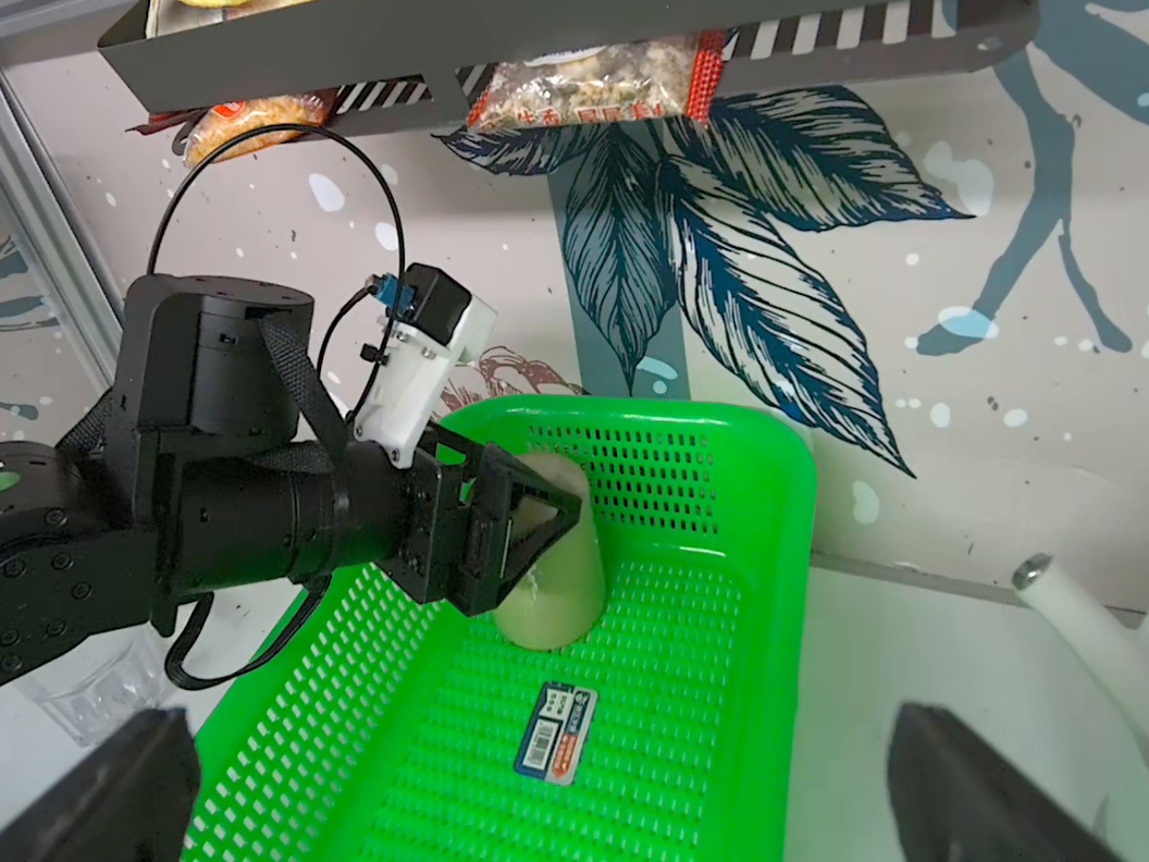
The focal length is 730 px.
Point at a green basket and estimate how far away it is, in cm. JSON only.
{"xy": [374, 860], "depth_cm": 37.7}
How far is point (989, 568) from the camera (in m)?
0.459
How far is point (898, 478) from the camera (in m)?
0.477
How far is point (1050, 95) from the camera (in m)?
0.358
